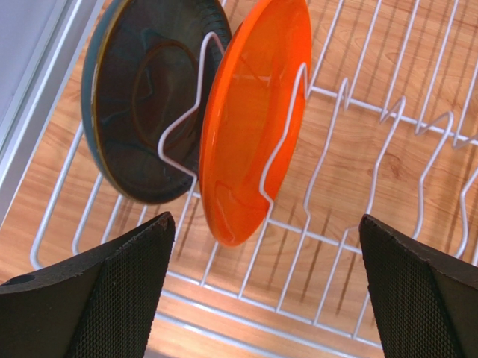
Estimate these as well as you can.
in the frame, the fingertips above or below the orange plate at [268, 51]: below
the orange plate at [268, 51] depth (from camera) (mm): 177
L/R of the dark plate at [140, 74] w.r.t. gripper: left
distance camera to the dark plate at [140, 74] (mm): 180
